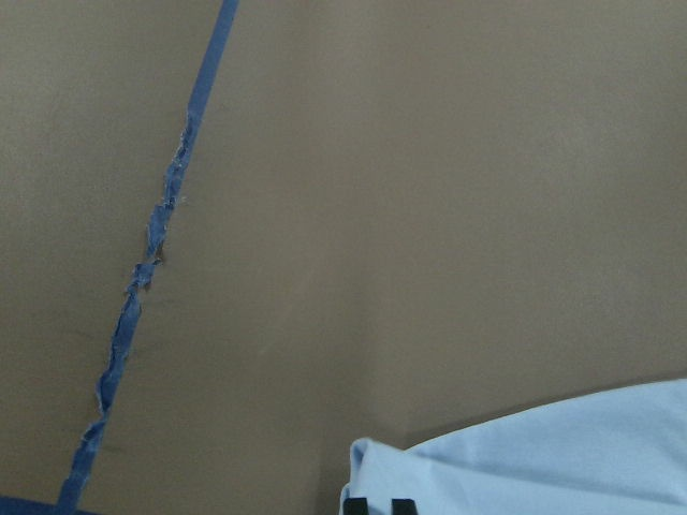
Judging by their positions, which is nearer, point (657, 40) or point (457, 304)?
point (457, 304)

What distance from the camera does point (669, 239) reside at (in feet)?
0.82

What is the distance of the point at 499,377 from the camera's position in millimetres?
226

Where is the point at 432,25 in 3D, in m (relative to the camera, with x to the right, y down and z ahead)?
(0.053, -0.141, 0.299)

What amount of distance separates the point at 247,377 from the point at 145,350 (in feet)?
0.16

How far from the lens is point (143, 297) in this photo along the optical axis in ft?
0.78

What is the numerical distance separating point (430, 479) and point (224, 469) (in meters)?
0.09

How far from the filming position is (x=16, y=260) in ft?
0.81

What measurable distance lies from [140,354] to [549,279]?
0.646ft

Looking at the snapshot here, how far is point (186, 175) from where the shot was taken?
263 millimetres

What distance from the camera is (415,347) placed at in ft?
0.76

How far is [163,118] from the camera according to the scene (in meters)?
0.28

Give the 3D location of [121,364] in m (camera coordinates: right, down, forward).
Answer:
(-0.102, 0.048, 0.228)

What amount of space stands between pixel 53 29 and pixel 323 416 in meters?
0.28

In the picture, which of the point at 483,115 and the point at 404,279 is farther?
the point at 483,115

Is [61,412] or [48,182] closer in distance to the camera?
[61,412]

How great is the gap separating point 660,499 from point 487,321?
0.10 metres

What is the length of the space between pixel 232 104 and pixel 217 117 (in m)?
0.01

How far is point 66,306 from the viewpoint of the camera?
23.8 centimetres

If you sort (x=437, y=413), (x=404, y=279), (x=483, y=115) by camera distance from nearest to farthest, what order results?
1. (x=437, y=413)
2. (x=404, y=279)
3. (x=483, y=115)

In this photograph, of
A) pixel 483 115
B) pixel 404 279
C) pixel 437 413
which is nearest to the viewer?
pixel 437 413

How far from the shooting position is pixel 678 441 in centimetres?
21.5

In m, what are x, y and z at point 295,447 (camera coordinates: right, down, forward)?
(-0.021, 0.081, 0.215)
